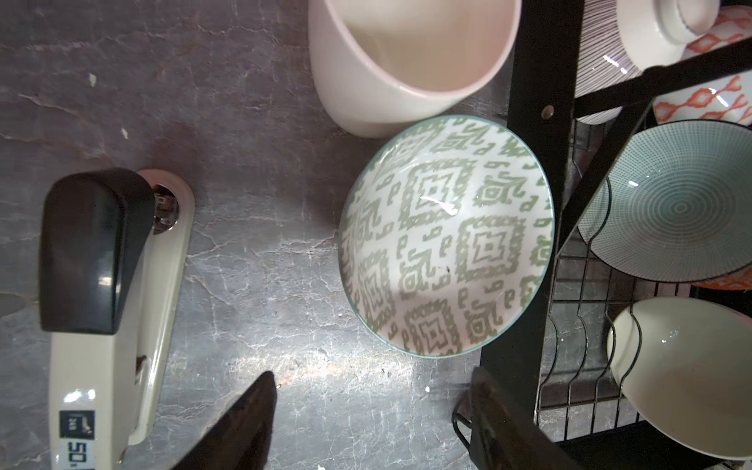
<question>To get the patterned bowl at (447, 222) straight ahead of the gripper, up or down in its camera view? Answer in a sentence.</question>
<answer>Move up in the image.</answer>
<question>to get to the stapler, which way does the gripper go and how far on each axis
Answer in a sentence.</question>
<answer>It needs 10.2 centimetres to the left, 4.6 centimetres up and 3.9 centimetres forward.</answer>
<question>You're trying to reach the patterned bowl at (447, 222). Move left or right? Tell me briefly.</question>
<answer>Looks like right.</answer>
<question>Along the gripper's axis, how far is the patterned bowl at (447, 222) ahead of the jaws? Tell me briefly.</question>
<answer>10.5 centimetres or so.</answer>
